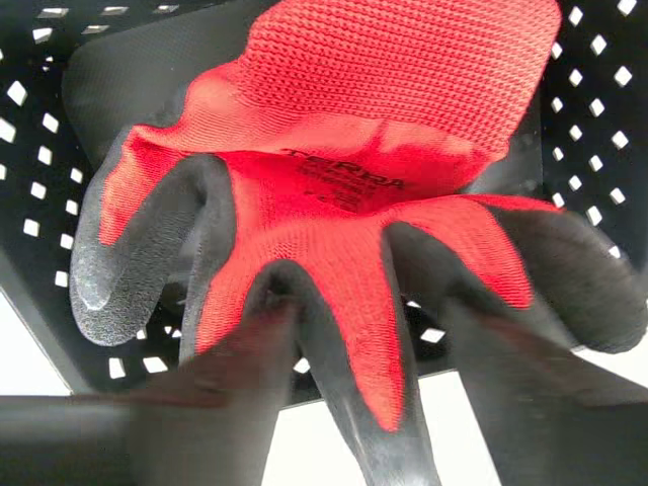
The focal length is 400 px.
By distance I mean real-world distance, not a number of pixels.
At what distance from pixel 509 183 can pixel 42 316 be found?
0.187 m

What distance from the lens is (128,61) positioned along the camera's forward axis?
0.156 metres

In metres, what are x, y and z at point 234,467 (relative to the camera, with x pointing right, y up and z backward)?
(-0.015, -0.035, -0.061)

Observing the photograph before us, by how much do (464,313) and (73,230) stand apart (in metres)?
0.145

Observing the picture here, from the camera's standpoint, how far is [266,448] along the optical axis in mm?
79

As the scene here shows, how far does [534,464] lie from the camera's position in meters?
0.068

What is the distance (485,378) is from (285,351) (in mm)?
44

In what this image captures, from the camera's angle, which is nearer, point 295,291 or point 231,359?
point 231,359

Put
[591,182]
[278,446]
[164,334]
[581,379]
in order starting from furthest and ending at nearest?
[278,446] → [164,334] → [591,182] → [581,379]

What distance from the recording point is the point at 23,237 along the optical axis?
129 mm

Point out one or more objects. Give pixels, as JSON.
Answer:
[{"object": "floppy red fabric glove", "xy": [344, 203]}]

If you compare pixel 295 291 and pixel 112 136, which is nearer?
pixel 295 291

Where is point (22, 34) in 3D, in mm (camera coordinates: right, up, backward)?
(-100, 67, -126)

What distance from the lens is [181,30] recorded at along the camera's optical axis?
153 millimetres

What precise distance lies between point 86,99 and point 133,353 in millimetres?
107

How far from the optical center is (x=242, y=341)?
74 mm

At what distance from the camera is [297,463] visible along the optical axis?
0.776 ft

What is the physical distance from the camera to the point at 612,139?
0.130 m
